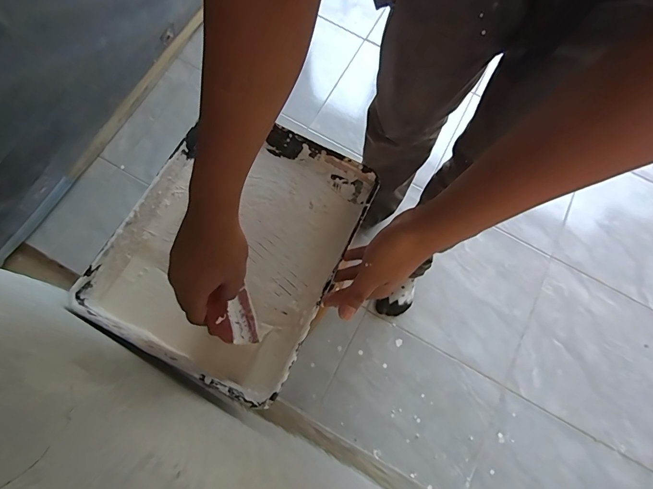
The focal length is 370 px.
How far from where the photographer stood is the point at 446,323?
1008 millimetres

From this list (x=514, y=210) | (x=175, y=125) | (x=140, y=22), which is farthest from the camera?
(x=175, y=125)

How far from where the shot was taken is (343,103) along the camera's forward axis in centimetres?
108.8

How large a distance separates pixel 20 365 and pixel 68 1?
0.711m

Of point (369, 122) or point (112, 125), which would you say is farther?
point (112, 125)

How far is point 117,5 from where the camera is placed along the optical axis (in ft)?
2.417

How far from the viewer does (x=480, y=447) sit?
3.043 feet

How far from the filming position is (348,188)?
1.807 feet

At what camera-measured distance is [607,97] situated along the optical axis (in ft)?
0.952

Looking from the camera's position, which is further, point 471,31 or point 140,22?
point 140,22

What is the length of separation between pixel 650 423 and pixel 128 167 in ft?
4.949

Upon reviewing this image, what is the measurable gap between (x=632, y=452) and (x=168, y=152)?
1.424 m

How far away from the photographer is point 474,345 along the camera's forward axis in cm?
98.5

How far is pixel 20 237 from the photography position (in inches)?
33.16

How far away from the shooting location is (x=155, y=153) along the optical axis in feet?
3.298

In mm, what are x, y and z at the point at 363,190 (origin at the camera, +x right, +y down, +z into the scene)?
(52, -79, 549)

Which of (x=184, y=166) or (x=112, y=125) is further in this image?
(x=112, y=125)

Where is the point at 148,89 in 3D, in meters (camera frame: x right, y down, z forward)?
(-0.518, -0.449, 1.025)

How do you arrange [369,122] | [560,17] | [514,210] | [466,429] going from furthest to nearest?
[466,429] → [369,122] → [560,17] → [514,210]

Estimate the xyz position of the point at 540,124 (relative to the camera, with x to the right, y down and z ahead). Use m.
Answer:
(0.176, -0.100, 0.325)

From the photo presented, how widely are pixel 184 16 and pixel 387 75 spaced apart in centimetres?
71.9

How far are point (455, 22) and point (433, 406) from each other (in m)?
0.819

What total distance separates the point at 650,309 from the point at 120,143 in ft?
4.992
